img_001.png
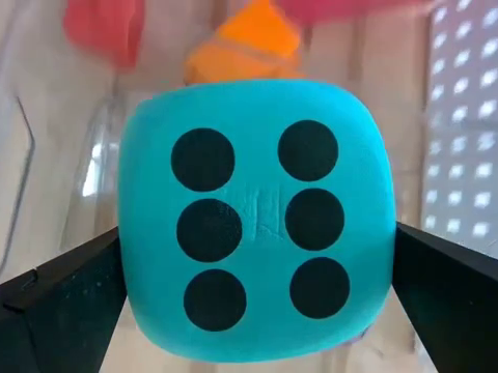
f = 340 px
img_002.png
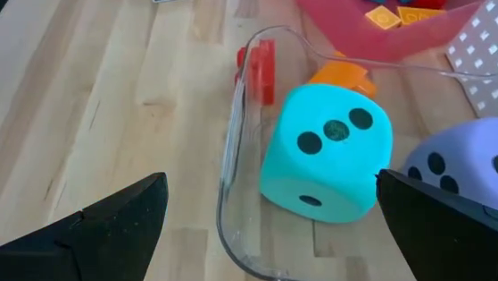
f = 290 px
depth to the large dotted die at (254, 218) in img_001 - 9.1 cm
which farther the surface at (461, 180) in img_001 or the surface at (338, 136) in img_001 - the surface at (461, 180) in img_001
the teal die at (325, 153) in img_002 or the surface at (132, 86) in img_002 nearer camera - the teal die at (325, 153) in img_002
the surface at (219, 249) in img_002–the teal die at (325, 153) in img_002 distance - 12.0 cm
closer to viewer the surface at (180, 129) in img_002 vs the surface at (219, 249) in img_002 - the surface at (219, 249) in img_002
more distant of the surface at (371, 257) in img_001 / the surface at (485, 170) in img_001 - the surface at (485, 170) in img_001
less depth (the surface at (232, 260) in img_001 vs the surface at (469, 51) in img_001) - the surface at (232, 260) in img_001
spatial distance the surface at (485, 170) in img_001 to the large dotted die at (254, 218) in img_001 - 20.5 cm
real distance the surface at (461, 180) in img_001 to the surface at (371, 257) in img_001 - 18.8 cm
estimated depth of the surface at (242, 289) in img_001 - 9.2 cm
